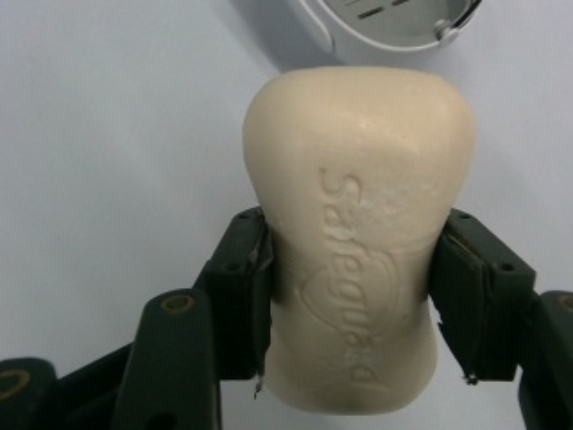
(1) What's the length of the vector from the cream soap bar near (360, 233) to the point at (507, 149)?
(1) 0.17 m
(2) 0.05 m
(3) 0.09 m
Solution: 1
(2) depth from camera for the point at (507, 149)
(1) 0.04 m
(2) 0.20 m
(3) 0.09 m
(4) 0.02 m
Solution: 2
(3) Between the point at (122, 29) and the point at (437, 131), which is at greater depth?
(1) the point at (437, 131)
(2) the point at (122, 29)
Solution: 2
(4) Give the 3D distance separating the point at (437, 131) and the point at (222, 31).
(1) 0.59 m
(2) 0.09 m
(3) 0.17 m
(4) 0.32 m
Solution: 3
